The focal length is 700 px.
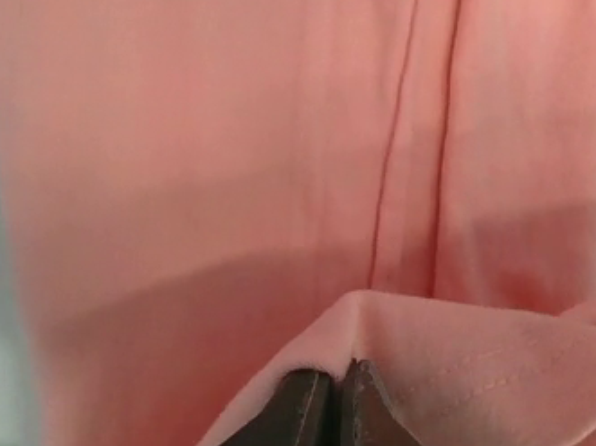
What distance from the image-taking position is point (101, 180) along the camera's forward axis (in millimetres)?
172

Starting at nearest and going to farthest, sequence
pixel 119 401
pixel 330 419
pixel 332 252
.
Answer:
pixel 330 419, pixel 119 401, pixel 332 252

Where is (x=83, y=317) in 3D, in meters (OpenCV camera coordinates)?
(-0.052, 0.023, 0.177)

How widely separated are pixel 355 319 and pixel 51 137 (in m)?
0.08

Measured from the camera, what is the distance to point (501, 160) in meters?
0.22

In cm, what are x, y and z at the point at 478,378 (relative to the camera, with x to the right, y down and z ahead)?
(4.0, 3.5, 15.2)

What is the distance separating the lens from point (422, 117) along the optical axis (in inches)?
8.32

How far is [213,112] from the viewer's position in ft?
0.59

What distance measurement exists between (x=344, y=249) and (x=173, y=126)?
0.06 meters

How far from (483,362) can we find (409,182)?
0.07 meters

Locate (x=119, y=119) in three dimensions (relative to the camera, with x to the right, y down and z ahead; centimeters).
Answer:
(-4.1, -2.4, 17.1)

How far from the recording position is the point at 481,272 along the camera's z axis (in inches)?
8.84

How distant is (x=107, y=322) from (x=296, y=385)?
0.07 m

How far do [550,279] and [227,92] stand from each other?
0.432ft

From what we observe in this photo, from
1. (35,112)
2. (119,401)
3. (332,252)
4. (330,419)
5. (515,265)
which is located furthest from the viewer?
(515,265)

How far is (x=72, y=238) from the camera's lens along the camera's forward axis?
17.2cm

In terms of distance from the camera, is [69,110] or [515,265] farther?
[515,265]

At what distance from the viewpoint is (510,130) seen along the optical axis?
0.22 metres

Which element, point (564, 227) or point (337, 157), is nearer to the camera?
point (337, 157)

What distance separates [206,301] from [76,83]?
0.06 meters

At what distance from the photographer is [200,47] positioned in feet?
0.57

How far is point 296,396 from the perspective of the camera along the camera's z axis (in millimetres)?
114

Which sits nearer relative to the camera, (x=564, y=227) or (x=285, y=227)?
(x=285, y=227)
